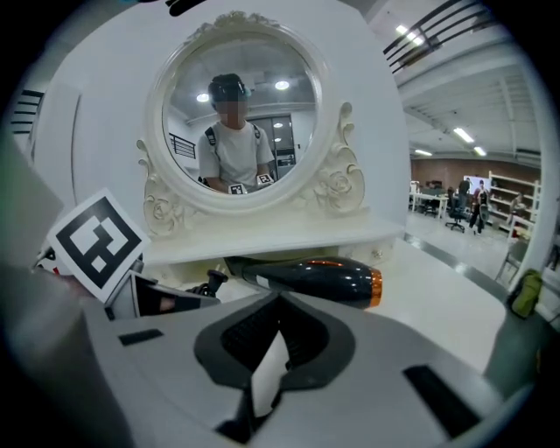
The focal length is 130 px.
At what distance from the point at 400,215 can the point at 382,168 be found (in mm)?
231

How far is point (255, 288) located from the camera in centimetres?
26.3

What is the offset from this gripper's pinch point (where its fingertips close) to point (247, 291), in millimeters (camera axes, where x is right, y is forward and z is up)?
(-66, 149, -88)

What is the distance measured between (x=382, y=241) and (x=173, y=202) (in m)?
0.536

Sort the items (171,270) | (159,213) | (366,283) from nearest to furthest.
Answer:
(366,283) → (171,270) → (159,213)

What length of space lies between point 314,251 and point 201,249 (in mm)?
242

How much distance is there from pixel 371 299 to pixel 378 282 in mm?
24

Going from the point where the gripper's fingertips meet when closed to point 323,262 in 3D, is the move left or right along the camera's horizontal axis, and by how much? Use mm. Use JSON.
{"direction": "right", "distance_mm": 66}

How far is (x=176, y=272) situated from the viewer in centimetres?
26.2

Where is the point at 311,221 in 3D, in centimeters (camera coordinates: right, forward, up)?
(8.0, 35.5, 0.9)

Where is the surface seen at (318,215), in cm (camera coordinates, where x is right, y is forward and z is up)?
(10.2, 35.2, 2.5)

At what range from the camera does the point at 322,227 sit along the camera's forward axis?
1.092 ft

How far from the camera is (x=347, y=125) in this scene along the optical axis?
27.4 centimetres

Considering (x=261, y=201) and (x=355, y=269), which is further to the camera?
(x=261, y=201)

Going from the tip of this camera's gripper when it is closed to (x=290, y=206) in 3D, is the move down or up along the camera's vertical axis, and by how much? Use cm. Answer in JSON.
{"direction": "up", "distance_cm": 10.0}

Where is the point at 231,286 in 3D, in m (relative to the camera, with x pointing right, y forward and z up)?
(-0.113, 0.272, -0.140)

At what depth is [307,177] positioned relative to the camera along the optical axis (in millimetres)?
311

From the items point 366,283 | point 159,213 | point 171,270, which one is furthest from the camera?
point 159,213

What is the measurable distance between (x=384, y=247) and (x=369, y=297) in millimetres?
187

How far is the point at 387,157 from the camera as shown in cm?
35.1

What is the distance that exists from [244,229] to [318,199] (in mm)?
213

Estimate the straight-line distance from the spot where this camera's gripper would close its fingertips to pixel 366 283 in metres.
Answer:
0.116

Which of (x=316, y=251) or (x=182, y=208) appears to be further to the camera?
(x=182, y=208)

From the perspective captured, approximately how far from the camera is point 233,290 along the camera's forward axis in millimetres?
260

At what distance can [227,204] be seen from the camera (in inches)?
12.16

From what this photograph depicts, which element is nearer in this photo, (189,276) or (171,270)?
(171,270)

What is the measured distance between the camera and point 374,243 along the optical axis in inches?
9.90
